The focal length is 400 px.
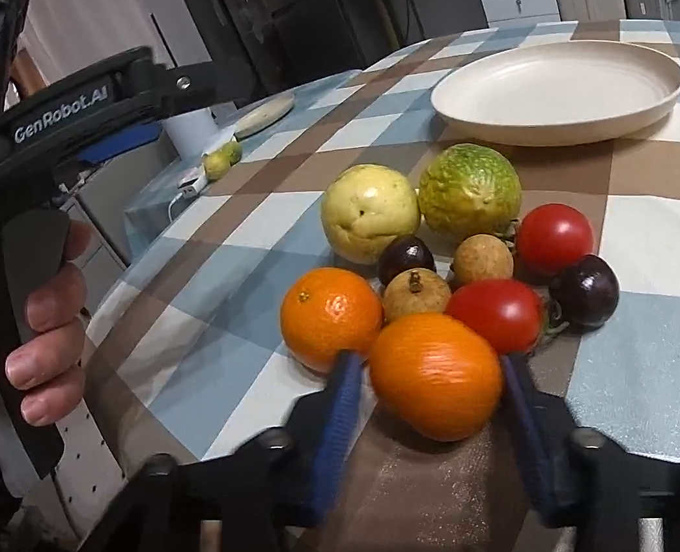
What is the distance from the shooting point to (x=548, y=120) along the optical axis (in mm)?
233

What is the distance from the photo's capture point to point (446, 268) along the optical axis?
17.9 centimetres

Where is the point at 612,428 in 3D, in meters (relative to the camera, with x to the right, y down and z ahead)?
(0.080, 0.049, 0.095)

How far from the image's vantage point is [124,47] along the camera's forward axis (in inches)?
103.69

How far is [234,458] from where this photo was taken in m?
0.077

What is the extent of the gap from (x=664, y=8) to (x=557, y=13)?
0.482 metres

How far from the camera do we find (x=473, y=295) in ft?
0.415

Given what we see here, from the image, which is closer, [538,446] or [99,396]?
[538,446]

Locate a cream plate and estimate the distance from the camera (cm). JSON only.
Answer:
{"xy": [559, 92], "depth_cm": 25.5}

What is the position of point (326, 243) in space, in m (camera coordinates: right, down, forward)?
(-0.008, -0.019, 0.240)

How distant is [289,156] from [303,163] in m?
0.045

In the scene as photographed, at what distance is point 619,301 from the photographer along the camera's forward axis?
12.3 centimetres

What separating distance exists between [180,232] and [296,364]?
0.849 feet

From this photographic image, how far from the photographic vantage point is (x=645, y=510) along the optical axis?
54 mm

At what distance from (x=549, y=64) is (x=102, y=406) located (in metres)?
0.456

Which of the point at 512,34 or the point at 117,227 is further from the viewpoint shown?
the point at 117,227

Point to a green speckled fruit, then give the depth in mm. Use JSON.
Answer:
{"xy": [468, 190], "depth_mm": 150}

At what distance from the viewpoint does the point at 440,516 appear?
0.340 ft

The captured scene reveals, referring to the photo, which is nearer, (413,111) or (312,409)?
(312,409)

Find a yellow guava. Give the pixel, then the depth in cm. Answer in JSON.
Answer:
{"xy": [370, 213], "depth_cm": 16.9}
